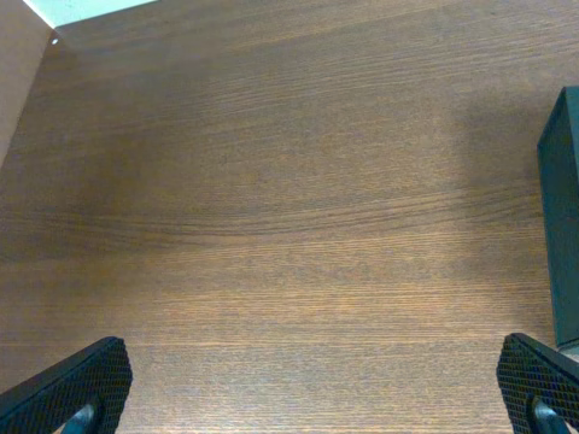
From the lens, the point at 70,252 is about 0.475 m away.
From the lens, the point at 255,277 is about 0.386 m away.
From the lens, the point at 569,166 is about 0.260 m away.
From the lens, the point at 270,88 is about 0.476 m away.
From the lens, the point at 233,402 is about 0.347 m away.
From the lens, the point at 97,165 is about 0.518 m away.
